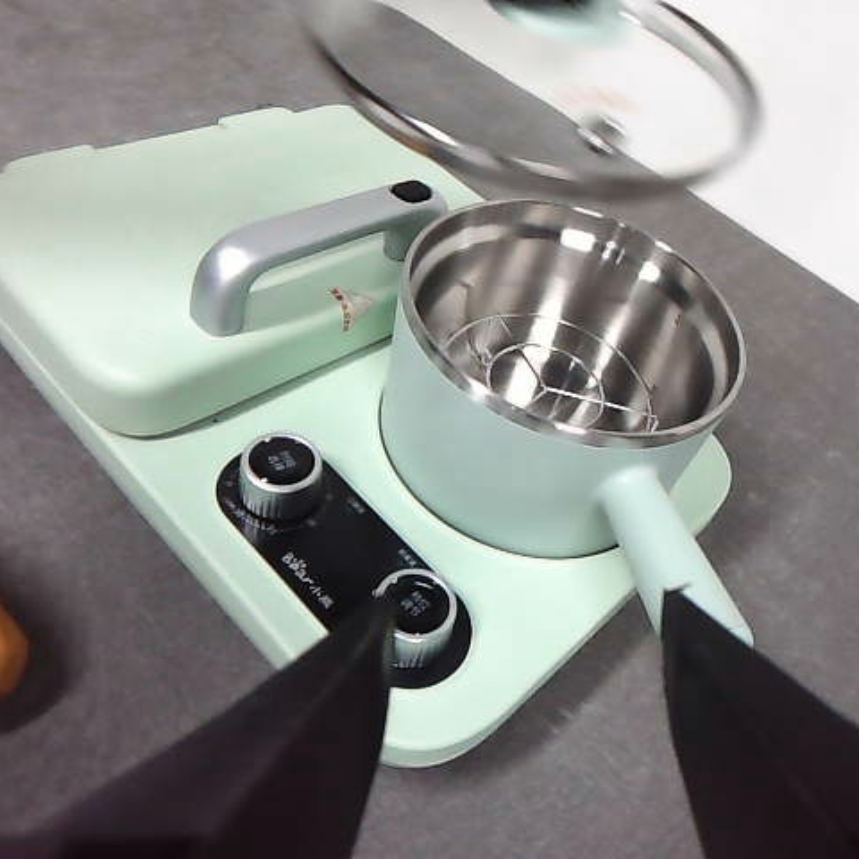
Where does the lid at [85, 242] sit laterally compared with the fingertips? [cm]
20.4 left
Horizontal and vertical move so the jaws point at the chrome handle at [398, 210]? [cm]
6.2 left, 2.8 up
Please estimate how far the chrome handle at [398, 210] lies ahead of the gripper tips along its pointing axis. [cm] Number only.
30.0
By how much should the gripper move forward to bring its tips level with the lid at [85, 242]? [cm] Number only.
27.6
